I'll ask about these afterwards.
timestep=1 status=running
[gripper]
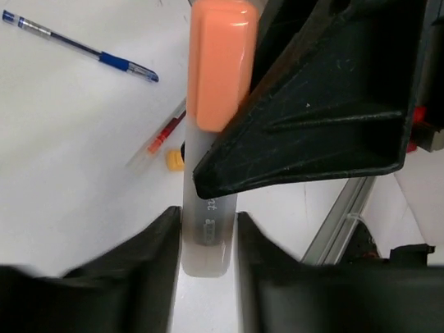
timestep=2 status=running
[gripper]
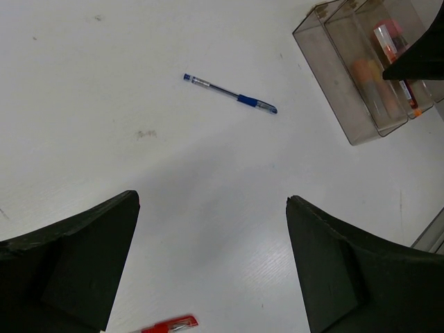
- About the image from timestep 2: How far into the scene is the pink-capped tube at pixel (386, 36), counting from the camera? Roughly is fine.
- 49 centimeters
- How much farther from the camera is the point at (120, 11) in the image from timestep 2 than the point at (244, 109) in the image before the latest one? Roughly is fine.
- 26 centimeters
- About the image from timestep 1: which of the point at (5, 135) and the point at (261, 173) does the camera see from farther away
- The point at (5, 135)
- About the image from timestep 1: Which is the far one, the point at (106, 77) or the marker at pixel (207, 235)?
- The point at (106, 77)
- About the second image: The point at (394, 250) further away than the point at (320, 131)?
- No
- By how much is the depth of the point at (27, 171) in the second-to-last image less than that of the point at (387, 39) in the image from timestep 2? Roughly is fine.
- 22 centimeters
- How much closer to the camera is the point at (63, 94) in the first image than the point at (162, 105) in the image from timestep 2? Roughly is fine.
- 7 centimeters
